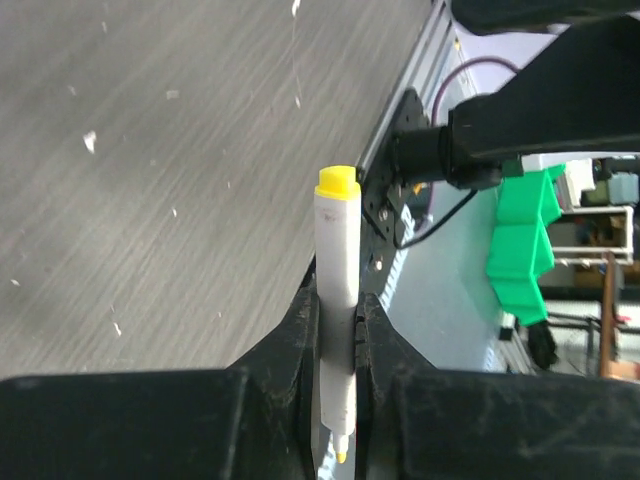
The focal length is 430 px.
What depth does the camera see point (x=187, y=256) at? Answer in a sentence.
Along the camera's viewing axis, point (x=187, y=256) is 290 millimeters out.

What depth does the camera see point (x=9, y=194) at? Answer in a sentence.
Along the camera's viewing axis, point (x=9, y=194) is 214 millimeters out.

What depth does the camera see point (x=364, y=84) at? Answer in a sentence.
Along the camera's viewing axis, point (x=364, y=84) is 464 millimeters out.

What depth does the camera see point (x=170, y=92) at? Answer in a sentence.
Along the camera's viewing axis, point (x=170, y=92) is 283 millimeters out.

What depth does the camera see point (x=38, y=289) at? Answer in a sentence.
Along the camera's viewing axis, point (x=38, y=289) is 222 millimeters out.

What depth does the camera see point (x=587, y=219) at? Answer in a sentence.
Along the camera's viewing axis, point (x=587, y=219) is 3537 millimeters out.

